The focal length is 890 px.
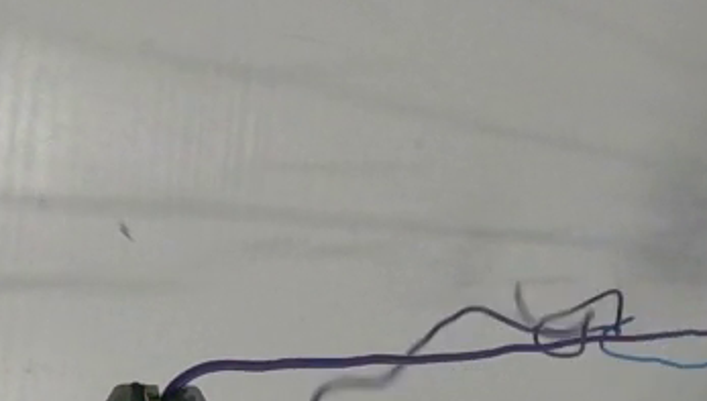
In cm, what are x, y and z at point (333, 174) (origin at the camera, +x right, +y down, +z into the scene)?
(-1.0, -1.0, 33.6)

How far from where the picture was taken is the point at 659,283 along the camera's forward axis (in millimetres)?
550

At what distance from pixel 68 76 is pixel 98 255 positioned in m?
0.06

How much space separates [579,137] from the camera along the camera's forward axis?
0.45m

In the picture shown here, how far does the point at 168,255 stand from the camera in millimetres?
287

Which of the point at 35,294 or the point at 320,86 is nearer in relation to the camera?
the point at 35,294

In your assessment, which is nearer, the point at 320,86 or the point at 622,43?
the point at 320,86

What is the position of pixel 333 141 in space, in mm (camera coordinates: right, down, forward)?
(-10, -22, 332)

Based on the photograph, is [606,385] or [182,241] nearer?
[182,241]

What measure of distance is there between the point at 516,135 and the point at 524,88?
0.067ft

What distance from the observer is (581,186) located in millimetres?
465

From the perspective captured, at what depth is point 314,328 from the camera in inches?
13.63

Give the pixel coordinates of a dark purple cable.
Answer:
(441, 351)

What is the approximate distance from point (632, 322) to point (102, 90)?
1.241 feet

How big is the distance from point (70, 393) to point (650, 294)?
379mm

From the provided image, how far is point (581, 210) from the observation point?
470mm

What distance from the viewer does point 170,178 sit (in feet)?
0.92

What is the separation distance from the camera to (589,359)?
0.51m
